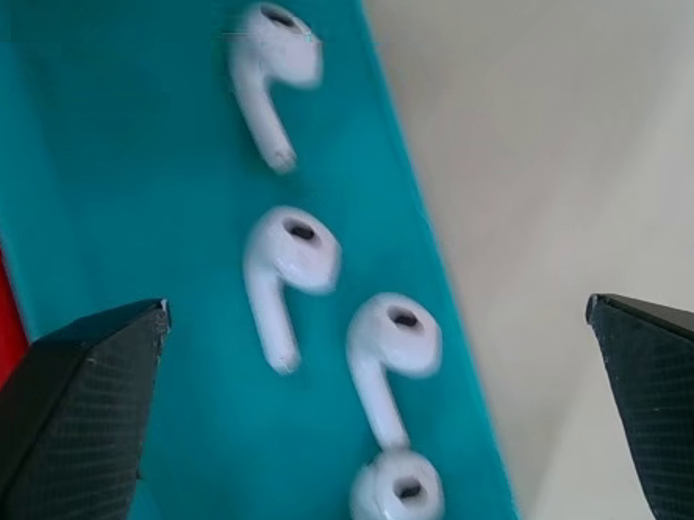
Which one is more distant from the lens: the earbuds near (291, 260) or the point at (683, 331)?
earbuds near (291, 260)
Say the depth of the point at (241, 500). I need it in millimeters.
149
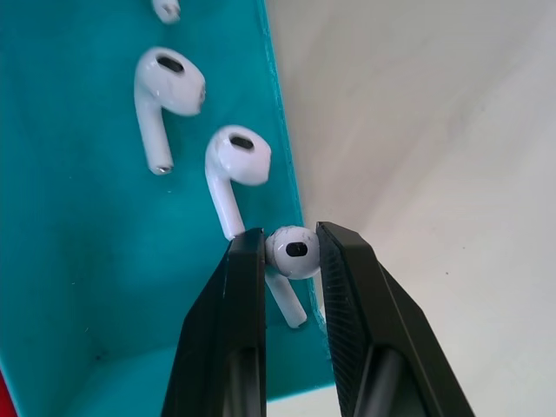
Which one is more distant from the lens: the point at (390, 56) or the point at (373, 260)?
point at (390, 56)
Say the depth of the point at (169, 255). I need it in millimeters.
131
